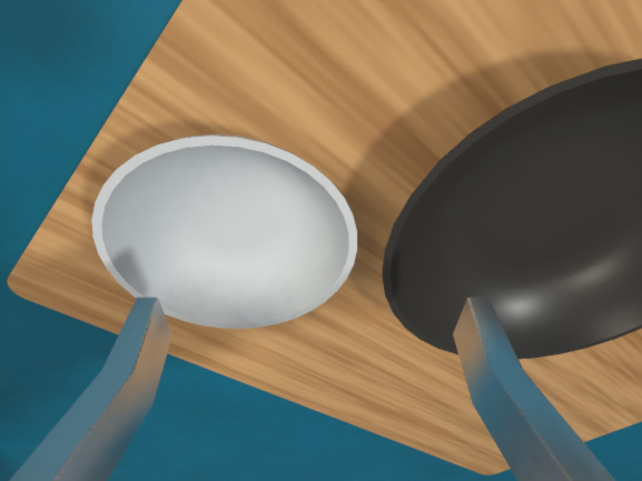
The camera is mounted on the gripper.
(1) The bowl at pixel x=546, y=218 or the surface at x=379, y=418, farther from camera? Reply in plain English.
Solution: The surface at x=379, y=418.
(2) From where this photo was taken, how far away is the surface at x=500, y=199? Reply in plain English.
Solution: It's roughly 16.7 cm from the lens.
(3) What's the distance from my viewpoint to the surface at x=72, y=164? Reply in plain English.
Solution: The camera is 15.3 cm from the surface at x=72, y=164.
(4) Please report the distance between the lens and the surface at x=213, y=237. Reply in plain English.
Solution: I'd estimate 17.1 cm.
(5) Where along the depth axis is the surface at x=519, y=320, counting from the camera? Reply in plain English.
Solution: It's 20.2 cm away.
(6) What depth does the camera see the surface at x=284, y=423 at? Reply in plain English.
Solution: Somewhere near 30.0 cm.
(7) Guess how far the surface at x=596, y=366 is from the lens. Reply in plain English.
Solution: Close to 26.5 cm.
